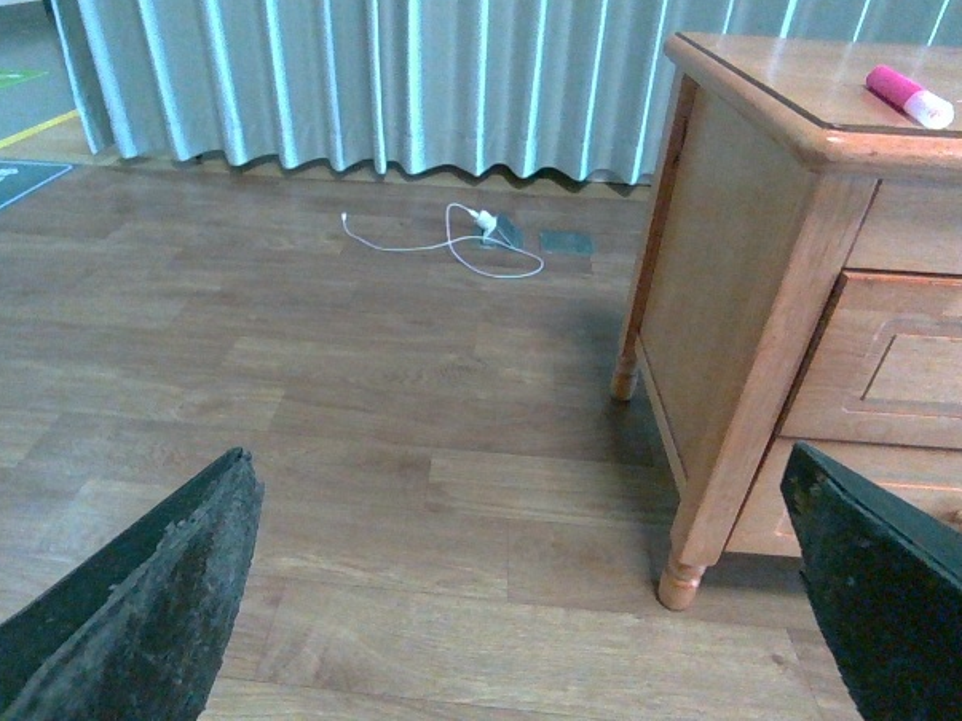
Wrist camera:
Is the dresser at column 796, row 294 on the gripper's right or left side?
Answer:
right
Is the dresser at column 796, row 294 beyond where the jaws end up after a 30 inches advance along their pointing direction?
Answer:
no
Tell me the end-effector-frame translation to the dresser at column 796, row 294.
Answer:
9.2 inches right, 4.7 inches down, 12.8 inches forward
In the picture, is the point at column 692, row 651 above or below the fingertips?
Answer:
below
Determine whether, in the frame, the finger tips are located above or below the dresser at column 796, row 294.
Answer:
below
